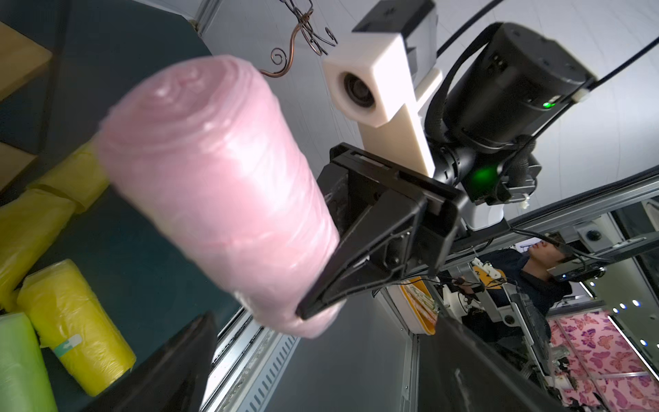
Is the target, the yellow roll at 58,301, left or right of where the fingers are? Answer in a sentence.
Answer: With respect to the fingers, the yellow roll at 58,301 is located on the left.
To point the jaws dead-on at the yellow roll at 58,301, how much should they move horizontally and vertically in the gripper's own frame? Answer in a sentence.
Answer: The in-plane displacement from the gripper axis to the yellow roll at 58,301 amounts to 291 mm to the left and 118 mm down.
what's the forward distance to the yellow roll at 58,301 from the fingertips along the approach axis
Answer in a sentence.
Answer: Measured along the approach axis, the fingertips are short of the yellow roll at 58,301 by 114 mm.
